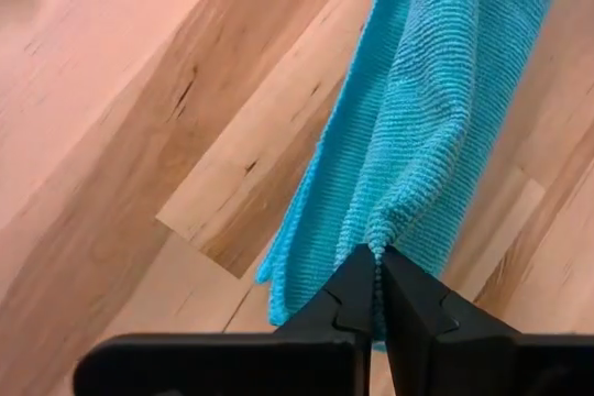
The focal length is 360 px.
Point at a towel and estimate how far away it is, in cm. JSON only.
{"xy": [451, 109], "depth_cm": 12.5}
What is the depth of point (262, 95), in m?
0.158
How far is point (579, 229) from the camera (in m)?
0.168
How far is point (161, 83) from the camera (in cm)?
15.5
